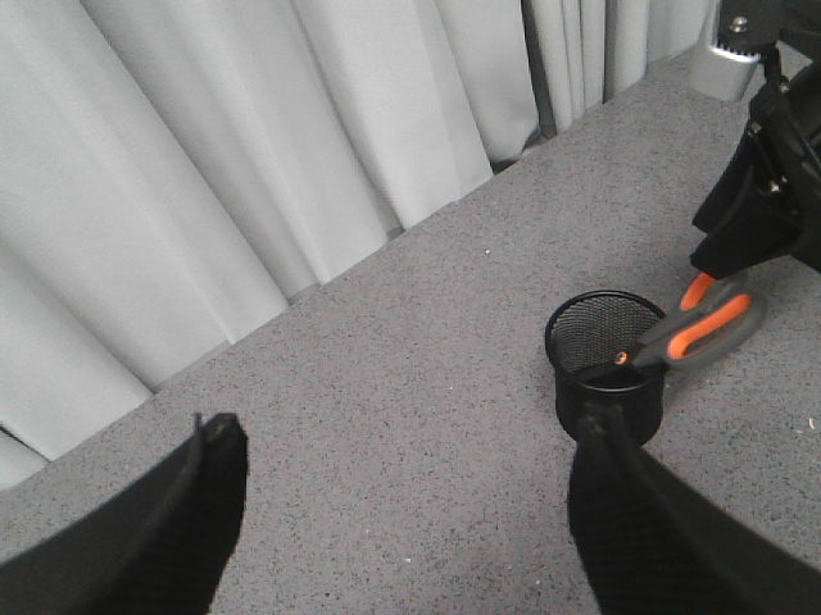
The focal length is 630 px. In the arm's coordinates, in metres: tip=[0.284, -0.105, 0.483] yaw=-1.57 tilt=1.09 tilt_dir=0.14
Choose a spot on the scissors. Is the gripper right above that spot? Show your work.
Scissors: pixel (716, 313)
Spot straight below the gripper: below the image
Offset right in the image: about 0.142 m
Offset up in the image: about 0.198 m
Image right, in the arm's axes = (cos(yaw), sin(yaw)) = (cos(-1.57), sin(-1.57)) = (0.001, -1.000)
Image up, in the arm's axes = (-sin(yaw), cos(yaw)) = (1.000, 0.001)
Move = offset right * image right + offset up * image up = 0.142 * (0.001, -1.000) + 0.198 * (1.000, 0.001) = (0.198, -0.142) m
Goal = tip + move = (0.284, -0.105) + (0.198, -0.142) = (0.482, -0.247) m
Distance to move = sqrt(0.198^2 + (-0.142)^2) = 0.244 m
Lined up (within 0.02 m)? 0.244 >= 0.02, so no
